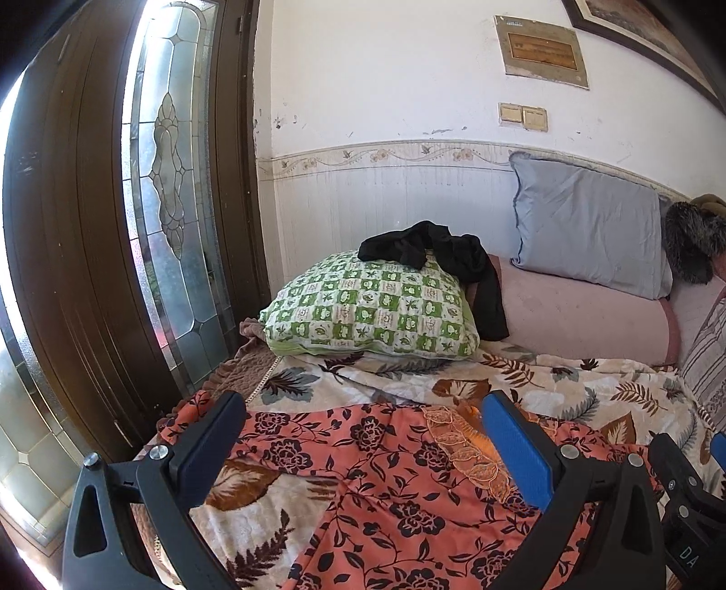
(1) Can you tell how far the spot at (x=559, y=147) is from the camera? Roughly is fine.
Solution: 25 inches, roughly.
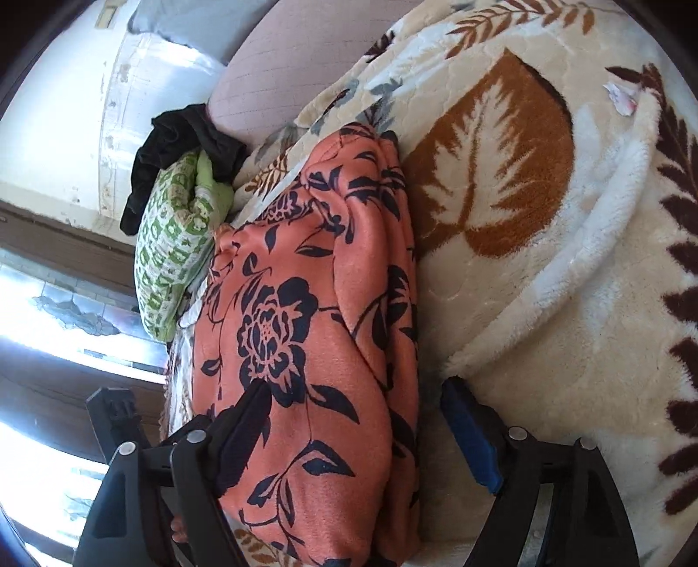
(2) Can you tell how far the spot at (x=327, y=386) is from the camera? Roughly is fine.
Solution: 4 inches, roughly.
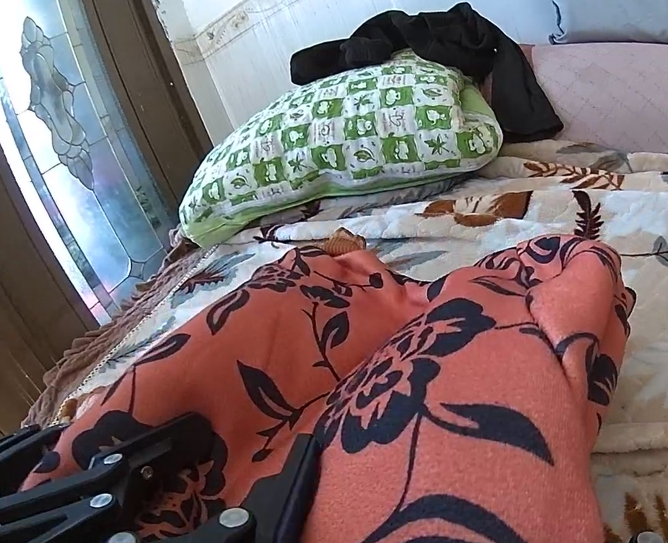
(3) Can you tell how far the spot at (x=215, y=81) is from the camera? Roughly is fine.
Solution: 45 inches, roughly.
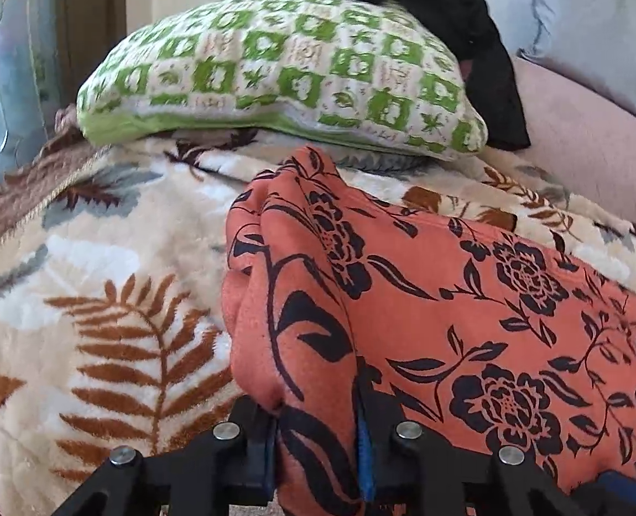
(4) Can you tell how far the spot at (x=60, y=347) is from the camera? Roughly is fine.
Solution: 7 inches, roughly.
